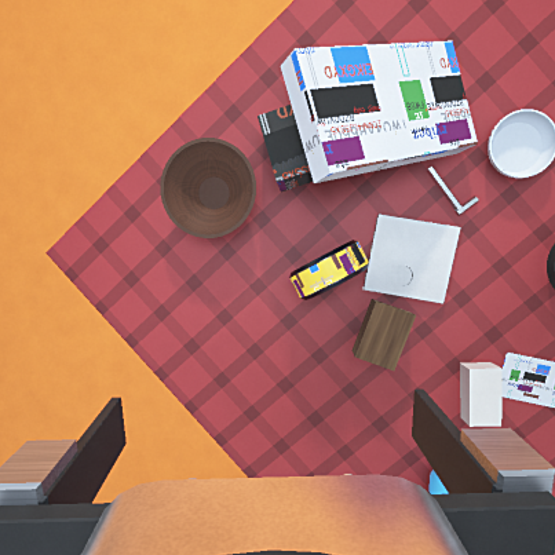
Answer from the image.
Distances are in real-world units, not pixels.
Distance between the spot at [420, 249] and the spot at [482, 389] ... 17 centimeters
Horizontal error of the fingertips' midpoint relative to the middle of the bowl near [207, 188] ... 18 centimeters
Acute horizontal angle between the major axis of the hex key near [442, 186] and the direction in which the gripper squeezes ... 54 deg
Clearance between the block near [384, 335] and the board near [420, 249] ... 1 centimeter
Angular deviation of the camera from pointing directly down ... 5 deg
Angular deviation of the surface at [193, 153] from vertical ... 42 deg
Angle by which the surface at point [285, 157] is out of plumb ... 90 deg
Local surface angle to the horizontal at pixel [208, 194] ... 0 deg
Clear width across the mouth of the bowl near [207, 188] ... 10 centimeters
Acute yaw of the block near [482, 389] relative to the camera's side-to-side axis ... 87 deg
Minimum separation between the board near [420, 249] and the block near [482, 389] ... 8 centimeters
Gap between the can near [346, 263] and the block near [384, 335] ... 4 centimeters
